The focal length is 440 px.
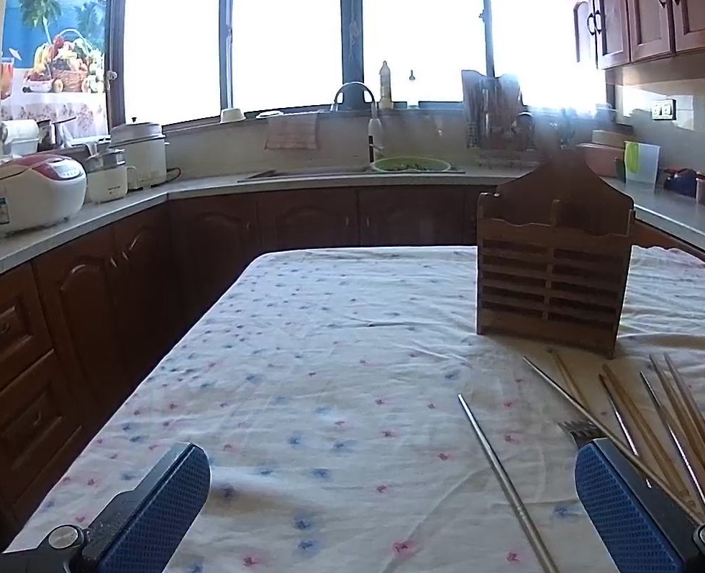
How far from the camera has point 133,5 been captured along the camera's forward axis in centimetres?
193.3

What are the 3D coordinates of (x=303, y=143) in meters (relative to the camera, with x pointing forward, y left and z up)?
(1.934, 0.225, 0.645)

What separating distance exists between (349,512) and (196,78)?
2.374 m

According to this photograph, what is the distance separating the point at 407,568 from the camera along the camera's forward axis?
0.601 ft

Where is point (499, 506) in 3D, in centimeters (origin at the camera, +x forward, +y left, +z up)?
(21.7, -8.1, -12.3)

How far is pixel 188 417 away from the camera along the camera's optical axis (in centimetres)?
31.5

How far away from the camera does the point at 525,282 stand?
0.390 meters

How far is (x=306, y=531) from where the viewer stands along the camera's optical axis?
211 millimetres

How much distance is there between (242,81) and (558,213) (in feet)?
6.979

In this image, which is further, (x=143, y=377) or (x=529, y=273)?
(x=143, y=377)

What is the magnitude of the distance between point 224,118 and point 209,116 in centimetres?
16.2

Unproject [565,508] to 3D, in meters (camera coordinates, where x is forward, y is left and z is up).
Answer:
(0.206, -0.118, -0.124)

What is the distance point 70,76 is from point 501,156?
2.076m

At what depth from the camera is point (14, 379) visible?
2.577 feet

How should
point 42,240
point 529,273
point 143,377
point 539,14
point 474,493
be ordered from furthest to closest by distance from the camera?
1. point 539,14
2. point 143,377
3. point 42,240
4. point 529,273
5. point 474,493

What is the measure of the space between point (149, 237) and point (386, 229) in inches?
32.30

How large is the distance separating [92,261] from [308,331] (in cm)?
97.2

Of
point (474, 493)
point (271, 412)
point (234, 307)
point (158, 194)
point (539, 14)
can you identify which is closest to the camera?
point (474, 493)

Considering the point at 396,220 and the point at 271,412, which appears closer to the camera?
the point at 271,412

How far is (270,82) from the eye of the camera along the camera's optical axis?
2.072 metres

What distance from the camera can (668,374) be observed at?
1.052 feet

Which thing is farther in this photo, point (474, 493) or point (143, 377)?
point (143, 377)

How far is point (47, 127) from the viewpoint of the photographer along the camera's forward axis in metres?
1.456
